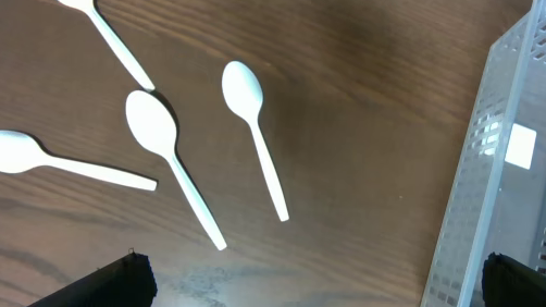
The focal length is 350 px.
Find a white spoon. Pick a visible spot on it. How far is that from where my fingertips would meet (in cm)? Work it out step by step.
Where the fingertips would meet: at (309, 274), depth ~ 9.5 cm
White spoon: at (150, 120), depth ~ 33.7 cm
Ahead = object depth - fingertip depth = 33.7 - 9.5 = 24.2 cm
Right of the fingertips ~ -15.5 cm
Down from the fingertips ~ -6.2 cm
Total distance = sqrt(ahead**2 + right**2 + down**2) = sqrt(24.2**2 + (-15.5)**2 + (-6.2)**2) = 29.4 cm
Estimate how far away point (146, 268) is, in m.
0.094
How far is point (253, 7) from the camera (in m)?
0.375
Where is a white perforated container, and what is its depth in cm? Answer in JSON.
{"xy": [544, 210], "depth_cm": 37.5}
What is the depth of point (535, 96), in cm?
39.7
